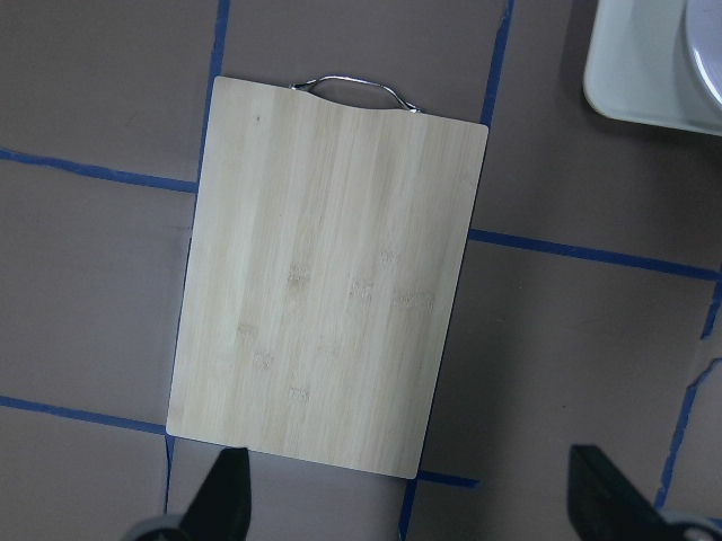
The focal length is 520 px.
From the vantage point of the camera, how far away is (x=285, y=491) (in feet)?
1.688

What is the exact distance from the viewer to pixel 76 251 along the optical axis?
486 millimetres

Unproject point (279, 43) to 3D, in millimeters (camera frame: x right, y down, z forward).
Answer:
(-74, -199, 454)

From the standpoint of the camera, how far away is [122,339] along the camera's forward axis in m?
0.497

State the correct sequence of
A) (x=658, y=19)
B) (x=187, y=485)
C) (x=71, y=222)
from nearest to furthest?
1. (x=658, y=19)
2. (x=71, y=222)
3. (x=187, y=485)

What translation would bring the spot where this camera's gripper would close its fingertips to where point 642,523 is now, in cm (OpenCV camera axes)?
(4.6, -0.4, -5.0)

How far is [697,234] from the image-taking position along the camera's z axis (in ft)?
1.528

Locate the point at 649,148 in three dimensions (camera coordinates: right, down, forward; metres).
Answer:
(0.250, -0.109, 0.458)

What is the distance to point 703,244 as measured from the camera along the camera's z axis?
46.6cm

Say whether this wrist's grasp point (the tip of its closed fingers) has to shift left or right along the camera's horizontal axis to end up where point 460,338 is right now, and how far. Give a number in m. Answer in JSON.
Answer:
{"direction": "right", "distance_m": 0.078}

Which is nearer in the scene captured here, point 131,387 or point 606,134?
point 606,134

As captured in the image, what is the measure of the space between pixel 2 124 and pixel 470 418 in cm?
50.9

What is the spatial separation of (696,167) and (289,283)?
0.374 meters

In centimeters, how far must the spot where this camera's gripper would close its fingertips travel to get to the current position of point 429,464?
37.3

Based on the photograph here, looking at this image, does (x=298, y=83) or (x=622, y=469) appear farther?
(x=622, y=469)

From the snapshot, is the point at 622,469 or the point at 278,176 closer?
the point at 278,176

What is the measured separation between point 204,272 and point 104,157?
0.137 meters

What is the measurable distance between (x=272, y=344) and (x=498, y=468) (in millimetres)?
248

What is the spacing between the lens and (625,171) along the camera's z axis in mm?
461

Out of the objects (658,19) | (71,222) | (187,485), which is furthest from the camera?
(187,485)

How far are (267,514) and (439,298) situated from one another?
276mm

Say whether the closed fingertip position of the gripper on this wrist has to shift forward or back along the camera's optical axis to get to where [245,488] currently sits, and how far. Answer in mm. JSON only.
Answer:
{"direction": "back", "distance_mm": 18}

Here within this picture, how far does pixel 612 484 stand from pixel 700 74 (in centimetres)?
45.3

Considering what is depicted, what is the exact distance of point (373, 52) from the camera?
17.83 inches

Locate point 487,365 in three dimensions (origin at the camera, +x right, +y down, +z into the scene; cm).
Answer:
(11.6, 8.7, 49.1)

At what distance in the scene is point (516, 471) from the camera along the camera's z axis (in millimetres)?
506

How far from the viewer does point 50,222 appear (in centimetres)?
48.2
